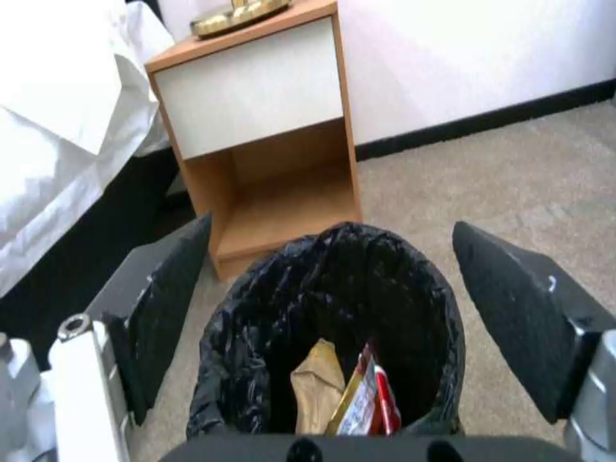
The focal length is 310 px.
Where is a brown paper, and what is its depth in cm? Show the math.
Location: (317, 380)
Endpoints: (293, 389), (344, 384)
Size in pixels = √((344 − 293)² + (389 − 384)²) = 51 px
Actual size ≈ 6.8 cm
Depth = focal length × actual size / size in pixels = 310 × 6.8 / 51 = 41.3 cm
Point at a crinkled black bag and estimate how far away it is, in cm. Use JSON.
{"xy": [351, 284], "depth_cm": 42.3}
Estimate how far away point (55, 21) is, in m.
0.386
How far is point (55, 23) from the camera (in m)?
0.387
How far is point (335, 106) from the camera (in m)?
0.641
